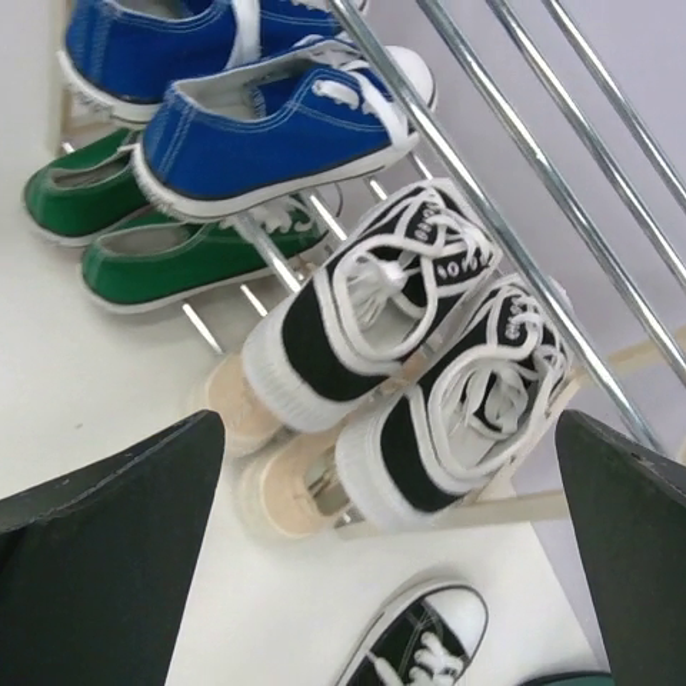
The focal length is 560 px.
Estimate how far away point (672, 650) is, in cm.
8.8
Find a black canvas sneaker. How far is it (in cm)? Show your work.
Position in the image: (418, 260)
Edge pixels: (328, 261), (409, 356)
Size in the image = √((409 - 328)² + (356 - 261)²) = 125 px
True size ≈ 6.7 cm
Distance = focal length · true size / size in the image = 560 · 6.7 / 125 = 30.0 cm
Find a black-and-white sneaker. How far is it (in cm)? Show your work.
Position in the image: (433, 442)
Edge pixels: (422, 378), (504, 463)
Size in the image = √((504 - 422)² + (463 - 378)²) = 118 px
True size ≈ 6.6 cm
Distance = focal length · true size / size in the image = 560 · 6.6 / 118 = 31.3 cm
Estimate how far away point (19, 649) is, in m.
0.07
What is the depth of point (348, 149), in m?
0.38
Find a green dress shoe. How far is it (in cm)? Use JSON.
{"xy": [80, 196], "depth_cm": 41.4}
